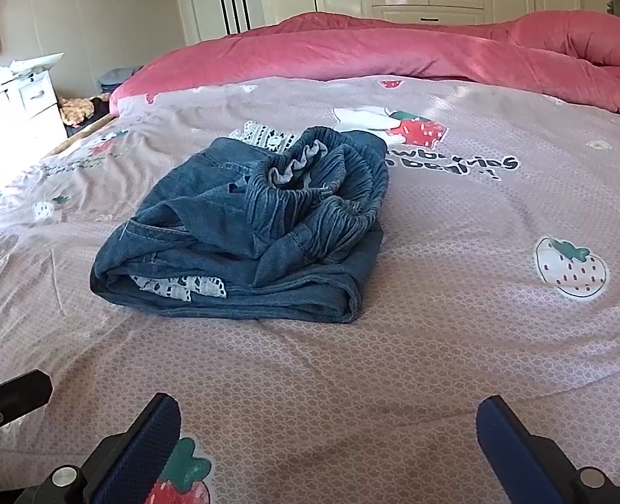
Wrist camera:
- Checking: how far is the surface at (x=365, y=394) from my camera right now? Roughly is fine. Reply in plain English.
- Seen from the camera, the surface at (x=365, y=394) lies at a depth of 16 centimetres.
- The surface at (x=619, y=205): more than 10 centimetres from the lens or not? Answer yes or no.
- Yes.
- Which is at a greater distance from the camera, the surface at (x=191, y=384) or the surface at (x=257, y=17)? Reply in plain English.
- Depth comparison of the surface at (x=191, y=384) and the surface at (x=257, y=17): the farther is the surface at (x=257, y=17).
